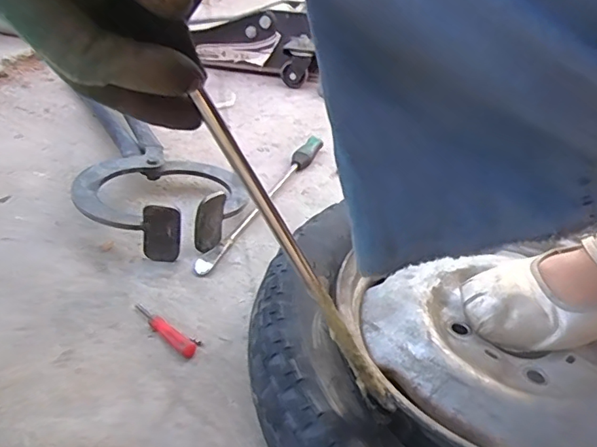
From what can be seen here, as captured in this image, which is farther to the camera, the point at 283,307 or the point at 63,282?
the point at 63,282

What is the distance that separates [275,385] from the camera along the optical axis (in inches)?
14.55

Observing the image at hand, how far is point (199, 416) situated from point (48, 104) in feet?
2.475

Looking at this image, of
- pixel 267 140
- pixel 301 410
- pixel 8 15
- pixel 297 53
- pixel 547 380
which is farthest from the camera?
pixel 297 53

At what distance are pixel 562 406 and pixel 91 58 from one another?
389 mm

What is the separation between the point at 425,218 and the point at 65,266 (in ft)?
1.385

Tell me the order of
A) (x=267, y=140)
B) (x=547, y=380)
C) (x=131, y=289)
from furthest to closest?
(x=267, y=140), (x=131, y=289), (x=547, y=380)

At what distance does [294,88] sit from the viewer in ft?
3.726

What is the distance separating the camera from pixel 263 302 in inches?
17.18

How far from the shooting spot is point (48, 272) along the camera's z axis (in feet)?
1.845

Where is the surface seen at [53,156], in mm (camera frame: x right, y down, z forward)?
(-374, -102, 781)

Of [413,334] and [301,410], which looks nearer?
[301,410]

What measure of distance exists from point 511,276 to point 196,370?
0.970 feet

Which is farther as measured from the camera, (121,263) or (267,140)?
(267,140)

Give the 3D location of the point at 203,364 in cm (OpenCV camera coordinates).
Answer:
(-8.6, 12.9, 46.7)

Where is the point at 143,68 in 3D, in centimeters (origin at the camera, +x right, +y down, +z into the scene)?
(-6.4, -6.4, 21.2)

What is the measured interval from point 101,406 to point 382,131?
317mm

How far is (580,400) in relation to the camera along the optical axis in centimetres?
38.6

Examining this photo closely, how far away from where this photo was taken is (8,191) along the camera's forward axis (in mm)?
690

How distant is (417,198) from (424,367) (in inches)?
5.87

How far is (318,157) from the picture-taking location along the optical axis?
2.781 ft

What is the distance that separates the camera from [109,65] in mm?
205

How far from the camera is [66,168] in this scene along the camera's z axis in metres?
0.757
